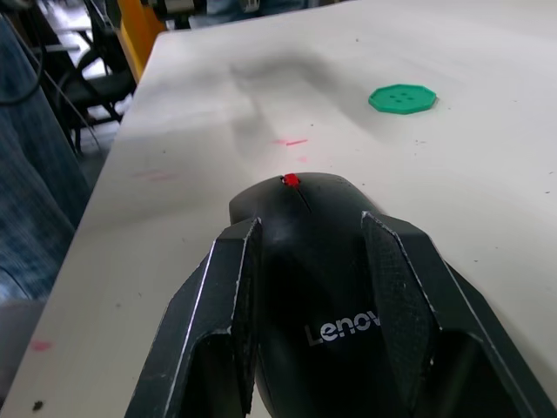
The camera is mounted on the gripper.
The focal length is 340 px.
How far does the camera sit from pixel x=326, y=199 in centimeters?

approximately 13.5cm

I want to know how far pixel x=236, y=162 is from the camera. [centimeters]

approximately 22.7cm

Work out whether pixel x=49, y=352 or pixel x=208, y=135 is the more distant one.

pixel x=208, y=135

Depth to pixel x=240, y=124, please. [centimeters]

approximately 27.0cm

Can you tell how far pixel x=325, y=72 is from the camera in centimeters?

approximately 33.4cm

